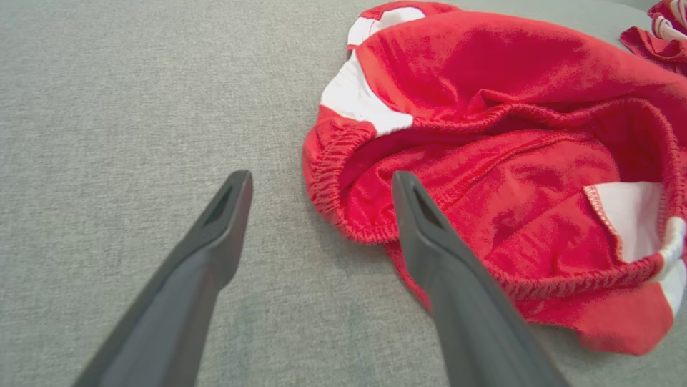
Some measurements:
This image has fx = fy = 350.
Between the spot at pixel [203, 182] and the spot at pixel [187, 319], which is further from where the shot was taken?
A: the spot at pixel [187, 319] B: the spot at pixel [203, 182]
B
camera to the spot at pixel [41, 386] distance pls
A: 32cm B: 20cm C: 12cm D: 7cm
C
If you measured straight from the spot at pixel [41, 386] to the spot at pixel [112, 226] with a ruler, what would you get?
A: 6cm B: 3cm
A
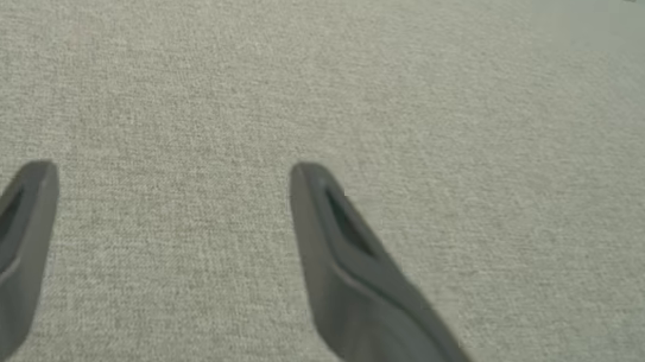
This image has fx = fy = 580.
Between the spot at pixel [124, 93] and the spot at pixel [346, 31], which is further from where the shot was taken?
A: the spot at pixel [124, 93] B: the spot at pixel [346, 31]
B
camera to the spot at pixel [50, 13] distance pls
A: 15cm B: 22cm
B
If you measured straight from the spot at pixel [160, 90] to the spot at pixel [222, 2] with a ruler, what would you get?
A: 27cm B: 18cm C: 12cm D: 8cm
D
